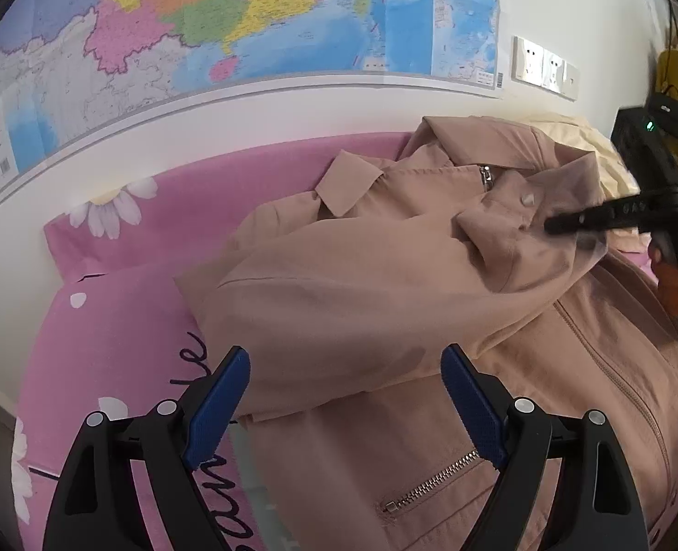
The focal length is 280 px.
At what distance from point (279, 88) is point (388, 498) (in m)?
0.385

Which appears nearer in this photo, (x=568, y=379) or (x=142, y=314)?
(x=568, y=379)

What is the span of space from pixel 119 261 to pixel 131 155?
0.490 feet

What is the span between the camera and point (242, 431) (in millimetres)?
147

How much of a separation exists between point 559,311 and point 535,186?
0.453 ft

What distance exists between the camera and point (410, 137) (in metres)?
0.360

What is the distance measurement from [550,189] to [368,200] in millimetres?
199

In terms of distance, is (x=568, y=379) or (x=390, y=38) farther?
(x=390, y=38)

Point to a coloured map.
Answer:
(253, 27)

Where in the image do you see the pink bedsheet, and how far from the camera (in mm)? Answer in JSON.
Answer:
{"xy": [128, 308], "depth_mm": 215}

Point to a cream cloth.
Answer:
(589, 147)

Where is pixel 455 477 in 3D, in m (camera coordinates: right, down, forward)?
(0.061, 0.107, 0.113)

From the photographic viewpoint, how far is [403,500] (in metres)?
0.106

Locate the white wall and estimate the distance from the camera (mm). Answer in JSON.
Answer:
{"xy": [271, 119], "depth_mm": 304}

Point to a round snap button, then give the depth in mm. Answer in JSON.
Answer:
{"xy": [527, 201], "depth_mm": 229}

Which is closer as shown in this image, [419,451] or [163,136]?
[419,451]

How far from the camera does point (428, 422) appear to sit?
0.460 ft

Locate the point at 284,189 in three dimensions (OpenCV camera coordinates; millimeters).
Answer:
(-70, -110, 350)

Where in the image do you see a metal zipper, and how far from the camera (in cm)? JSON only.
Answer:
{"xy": [430, 483], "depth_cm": 11.3}

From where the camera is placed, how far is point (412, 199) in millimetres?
247

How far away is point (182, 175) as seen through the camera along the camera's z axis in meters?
0.299

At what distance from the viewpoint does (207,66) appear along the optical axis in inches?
9.01

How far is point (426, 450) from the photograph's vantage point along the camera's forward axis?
0.128 metres
